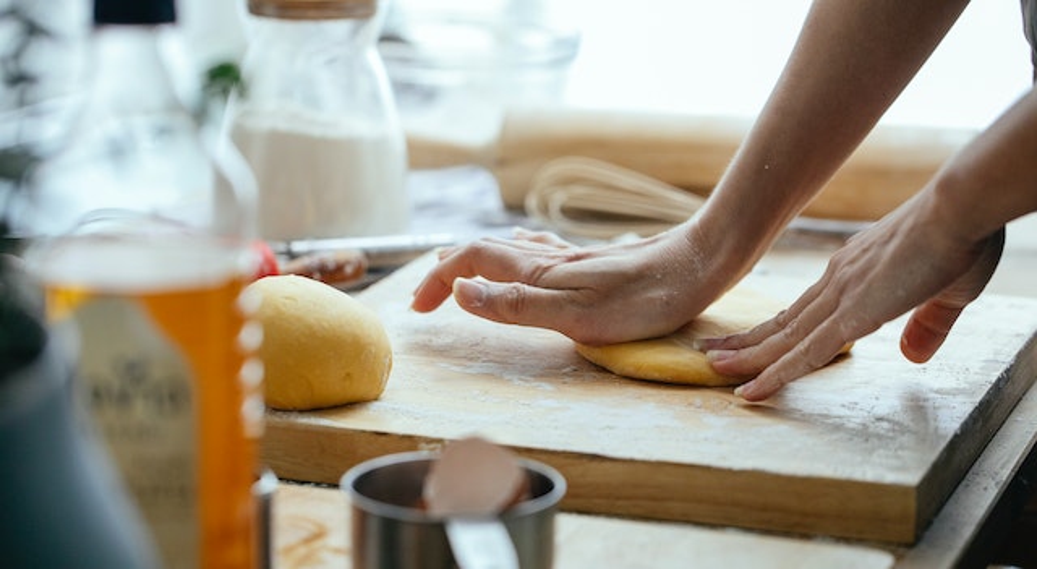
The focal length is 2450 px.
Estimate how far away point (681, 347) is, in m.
1.28
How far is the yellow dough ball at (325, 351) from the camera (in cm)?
118.7
